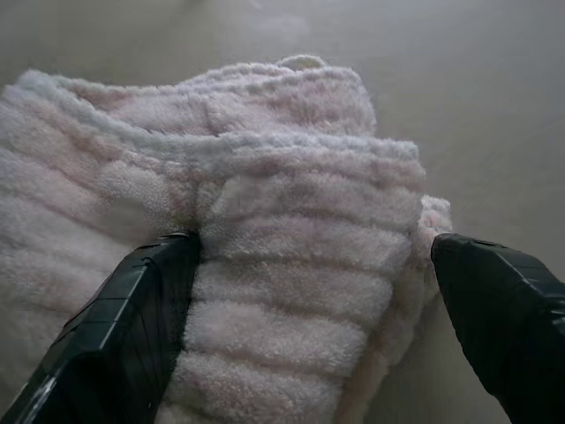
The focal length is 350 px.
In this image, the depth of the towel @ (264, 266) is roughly 0.082 metres.
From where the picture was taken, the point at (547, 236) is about 0.115 metres away.
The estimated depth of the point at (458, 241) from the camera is 0.085 metres.
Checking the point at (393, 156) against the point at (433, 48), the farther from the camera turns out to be the point at (433, 48).
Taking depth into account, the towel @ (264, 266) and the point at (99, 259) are 0.045 metres apart.
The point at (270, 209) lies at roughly 0.086 metres from the camera.
